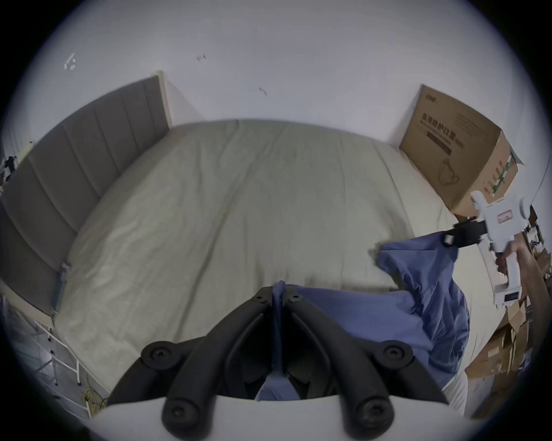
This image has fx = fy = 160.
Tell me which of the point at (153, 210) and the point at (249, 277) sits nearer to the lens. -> Of the point at (153, 210) and the point at (249, 277), the camera is closer to the point at (249, 277).
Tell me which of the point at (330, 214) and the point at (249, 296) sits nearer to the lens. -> Of the point at (330, 214) and the point at (249, 296), the camera is closer to the point at (249, 296).
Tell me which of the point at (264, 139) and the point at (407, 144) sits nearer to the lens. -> Of the point at (264, 139) and the point at (407, 144), the camera is closer to the point at (264, 139).
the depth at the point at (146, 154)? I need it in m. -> The point at (146, 154) is at a depth of 0.551m.
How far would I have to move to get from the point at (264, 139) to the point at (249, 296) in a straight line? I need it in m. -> The 3D distance between the point at (264, 139) and the point at (249, 296) comes to 0.576m.
